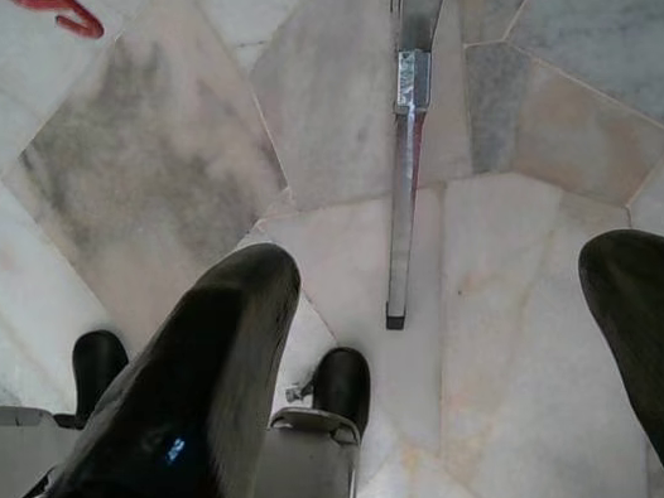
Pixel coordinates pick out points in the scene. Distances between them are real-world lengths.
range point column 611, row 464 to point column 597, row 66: 49.6 cm
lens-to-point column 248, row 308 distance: 7.3 cm
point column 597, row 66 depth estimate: 62.9 cm
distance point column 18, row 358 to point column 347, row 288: 43.8 cm
